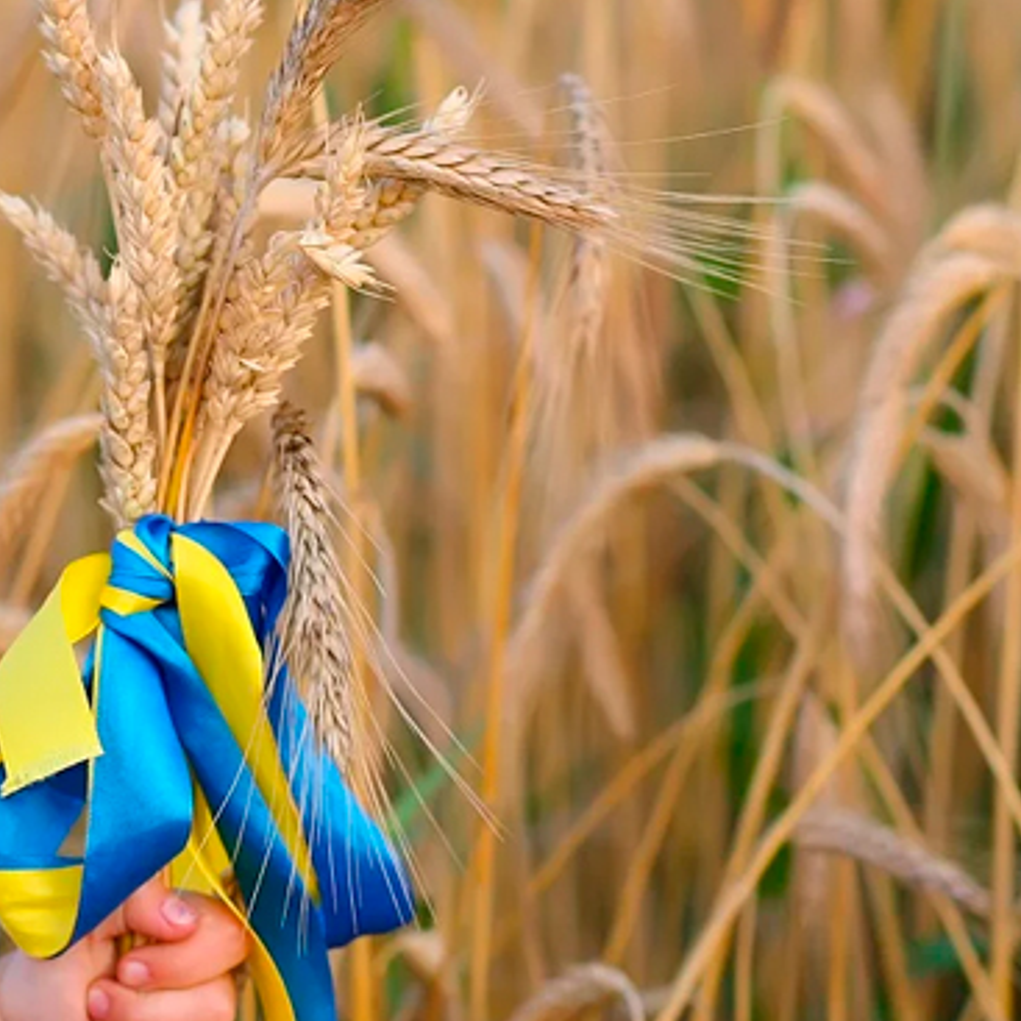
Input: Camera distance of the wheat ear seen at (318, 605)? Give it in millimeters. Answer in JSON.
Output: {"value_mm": 788}
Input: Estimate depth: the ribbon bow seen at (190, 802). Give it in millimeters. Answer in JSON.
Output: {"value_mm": 843}
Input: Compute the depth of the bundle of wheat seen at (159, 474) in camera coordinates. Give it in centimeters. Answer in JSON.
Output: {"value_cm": 82.5}
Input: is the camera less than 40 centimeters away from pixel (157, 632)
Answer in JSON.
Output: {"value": false}
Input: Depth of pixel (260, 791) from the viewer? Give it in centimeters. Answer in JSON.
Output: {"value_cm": 86.1}
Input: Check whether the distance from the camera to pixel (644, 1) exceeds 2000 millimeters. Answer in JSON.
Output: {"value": false}
